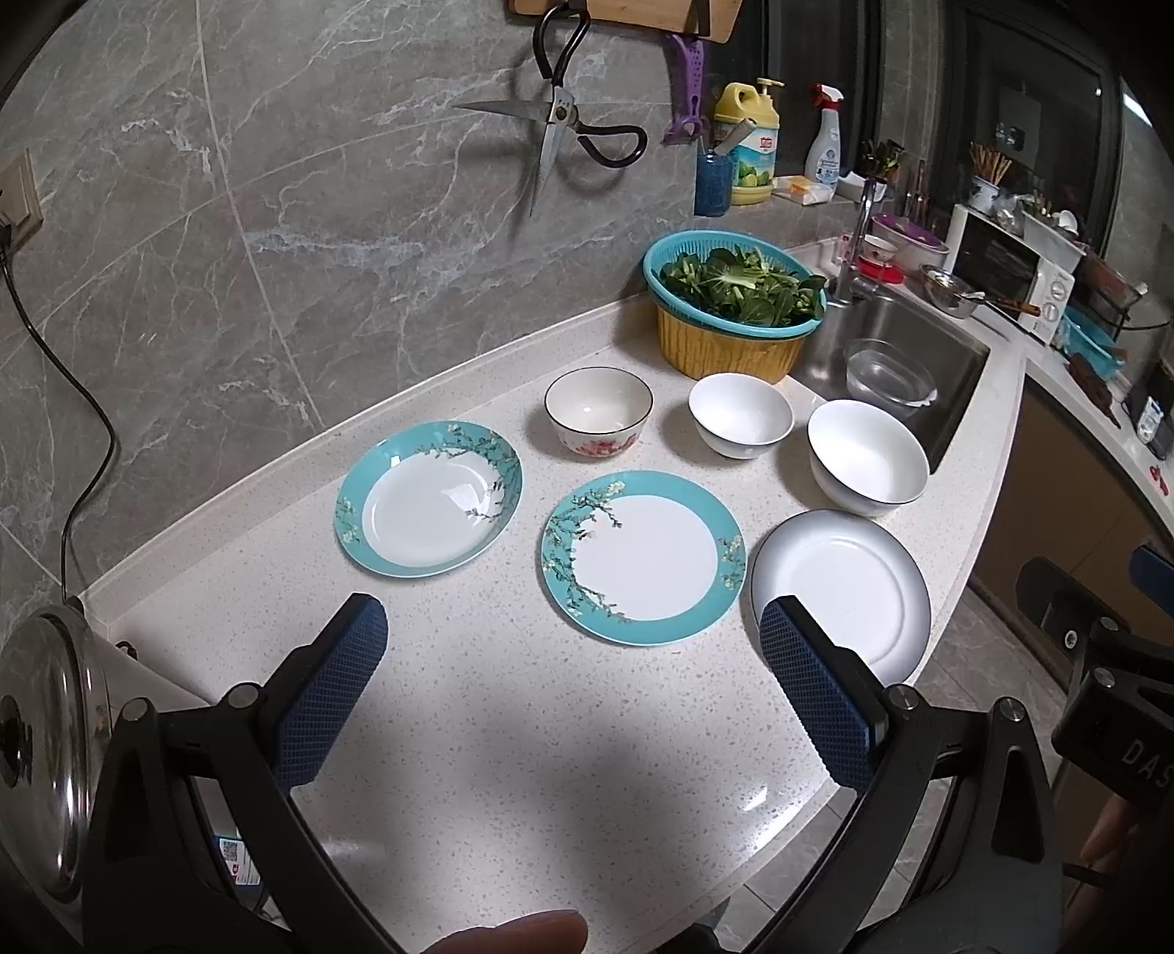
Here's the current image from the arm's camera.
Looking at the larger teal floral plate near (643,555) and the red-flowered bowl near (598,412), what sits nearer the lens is the larger teal floral plate.
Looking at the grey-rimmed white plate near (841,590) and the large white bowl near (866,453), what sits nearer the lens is the grey-rimmed white plate.
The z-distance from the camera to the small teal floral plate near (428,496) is 51.1 cm.
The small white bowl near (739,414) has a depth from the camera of 54.5 cm.
